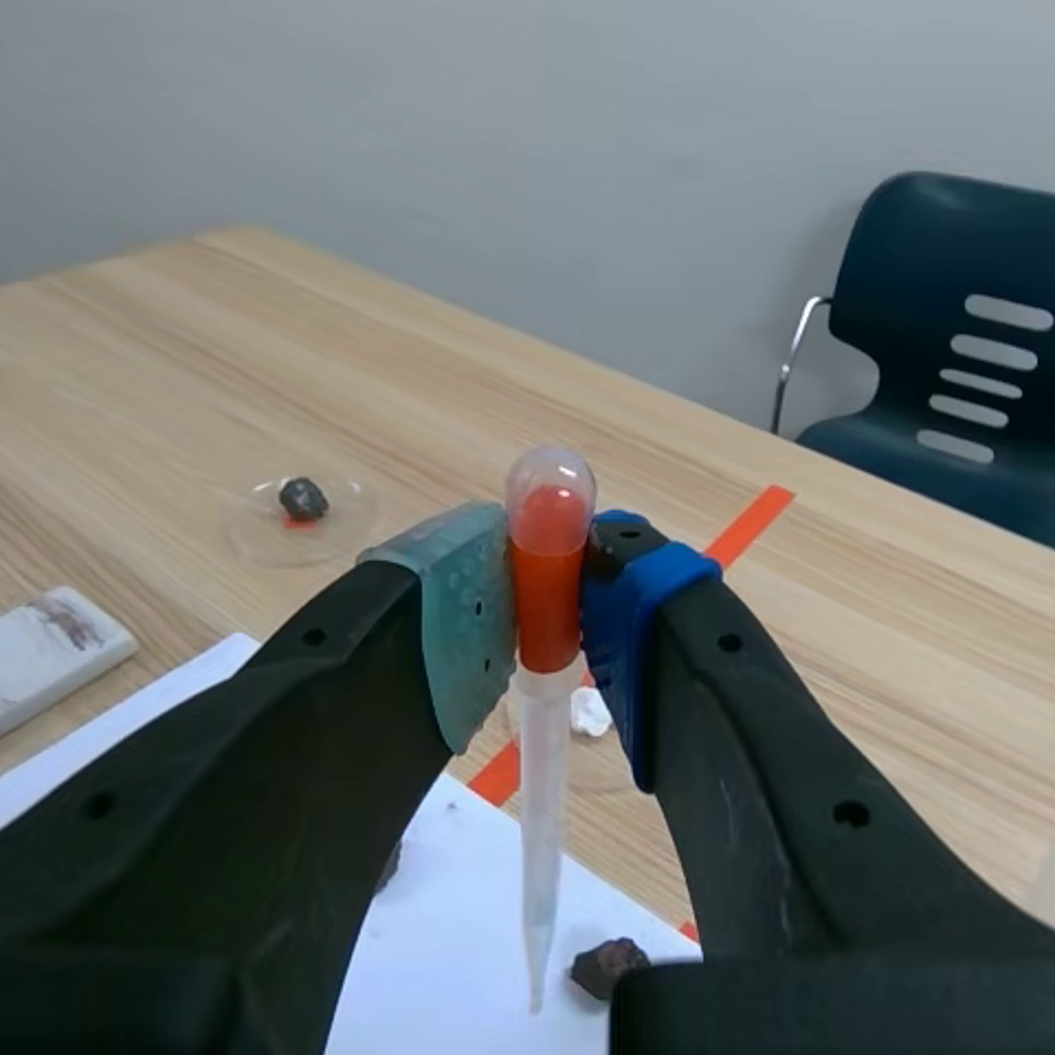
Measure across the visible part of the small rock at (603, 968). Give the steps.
Actual size: about 2.8 cm
Edge pixels: (580, 988), (634, 943)
Apparent size = sqrt((634 - 580)^2 + (988 - 943)^2) = 70 px
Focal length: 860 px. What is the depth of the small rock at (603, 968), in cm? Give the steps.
Depth = focal length * actual size / apparent size = 860 * 2.8 / 70 = 34.4 cm
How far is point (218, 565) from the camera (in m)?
0.497
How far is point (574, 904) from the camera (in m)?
0.359
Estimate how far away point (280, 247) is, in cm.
86.7
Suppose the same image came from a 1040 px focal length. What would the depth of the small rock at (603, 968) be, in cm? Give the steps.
Depth = focal length * actual size / apparent size = 1040 * 2.8 / 70 = 41.6 cm
